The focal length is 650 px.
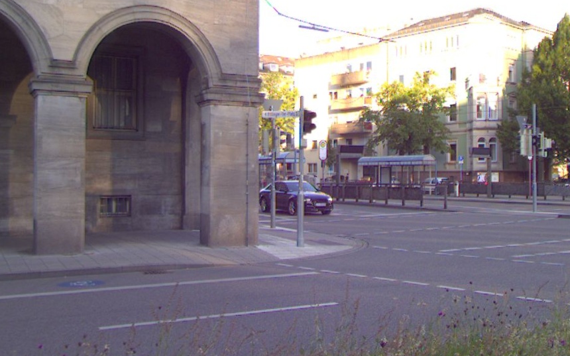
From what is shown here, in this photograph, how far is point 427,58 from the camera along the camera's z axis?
66.6 m

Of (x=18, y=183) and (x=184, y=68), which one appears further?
(x=184, y=68)

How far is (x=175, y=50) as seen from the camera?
1809cm

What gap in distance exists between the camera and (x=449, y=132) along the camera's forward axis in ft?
212

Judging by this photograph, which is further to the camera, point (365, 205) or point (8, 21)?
point (365, 205)

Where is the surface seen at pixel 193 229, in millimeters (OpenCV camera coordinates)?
(-2340, 1258, 16973)

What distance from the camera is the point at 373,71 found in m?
72.3

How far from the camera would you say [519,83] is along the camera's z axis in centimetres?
5845

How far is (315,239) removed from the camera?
16169mm

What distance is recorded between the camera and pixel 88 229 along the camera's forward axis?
16.7m

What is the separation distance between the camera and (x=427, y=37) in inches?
2770

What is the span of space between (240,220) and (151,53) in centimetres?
546

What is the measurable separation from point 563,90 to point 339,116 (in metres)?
29.1

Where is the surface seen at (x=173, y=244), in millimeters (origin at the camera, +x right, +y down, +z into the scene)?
(-2394, 1385, 14420)

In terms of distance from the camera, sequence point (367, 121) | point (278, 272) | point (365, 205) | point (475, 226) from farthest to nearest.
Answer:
point (367, 121) > point (365, 205) > point (475, 226) > point (278, 272)

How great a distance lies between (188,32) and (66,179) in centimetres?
403

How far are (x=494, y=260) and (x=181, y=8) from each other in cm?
842

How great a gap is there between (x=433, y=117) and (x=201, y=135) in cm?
4836

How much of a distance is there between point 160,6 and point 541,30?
202 feet

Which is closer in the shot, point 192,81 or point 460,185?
point 192,81

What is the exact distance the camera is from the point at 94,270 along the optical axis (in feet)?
38.3

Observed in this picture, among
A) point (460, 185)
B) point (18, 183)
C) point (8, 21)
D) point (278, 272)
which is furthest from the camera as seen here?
point (460, 185)

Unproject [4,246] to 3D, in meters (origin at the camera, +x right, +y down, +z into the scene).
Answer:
(-5.64, 1.33, 13.63)
